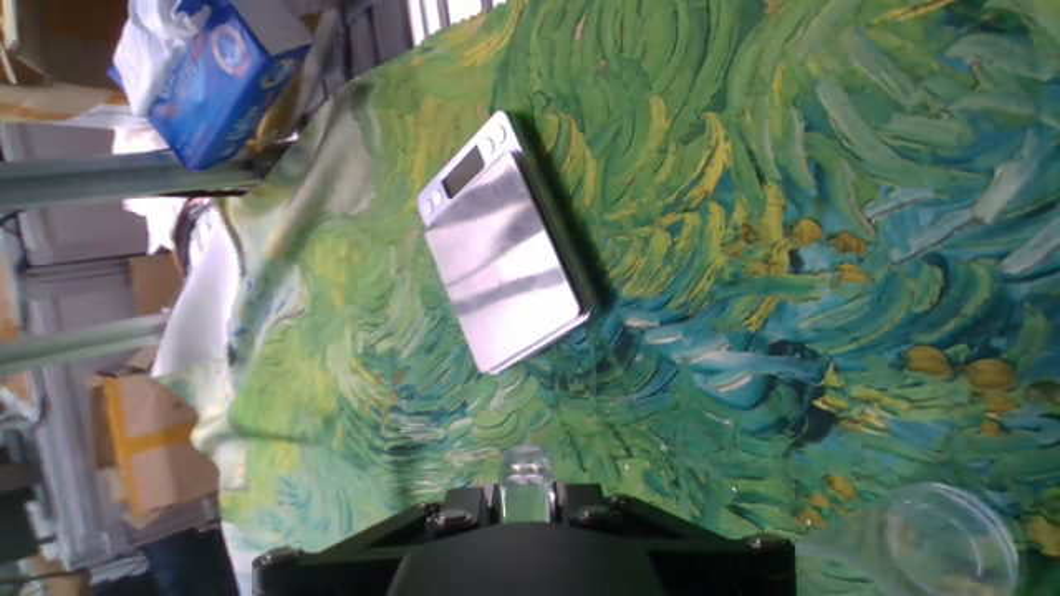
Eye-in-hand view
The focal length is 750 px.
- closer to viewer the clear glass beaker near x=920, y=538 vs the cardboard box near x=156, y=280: the clear glass beaker
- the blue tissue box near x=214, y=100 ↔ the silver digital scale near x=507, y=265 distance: 0.24 m
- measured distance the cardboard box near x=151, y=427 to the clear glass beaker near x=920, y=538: 1.76 m
